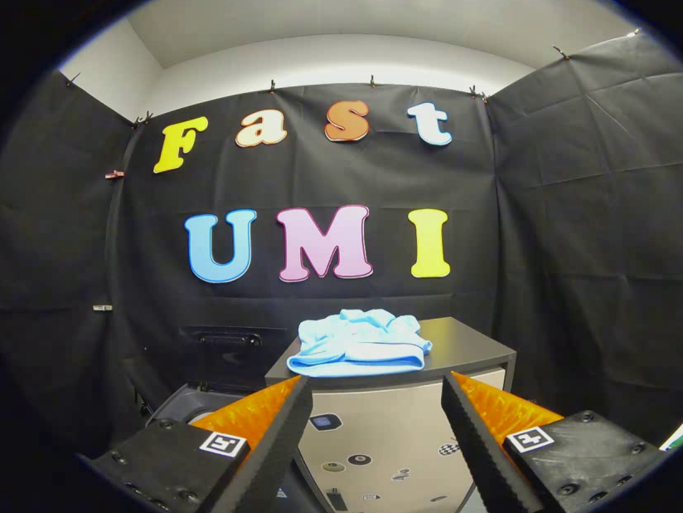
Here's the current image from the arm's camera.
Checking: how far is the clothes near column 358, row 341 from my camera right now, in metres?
Approximately 0.412 m
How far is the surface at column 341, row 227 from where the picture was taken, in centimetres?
Approximately 102.0 cm
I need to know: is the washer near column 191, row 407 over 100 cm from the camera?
No
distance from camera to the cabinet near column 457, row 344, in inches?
Approximately 15.4 in
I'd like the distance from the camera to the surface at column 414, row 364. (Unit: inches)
Approximately 13.2 in
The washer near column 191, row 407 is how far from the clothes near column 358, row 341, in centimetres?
Approximately 56.1 cm
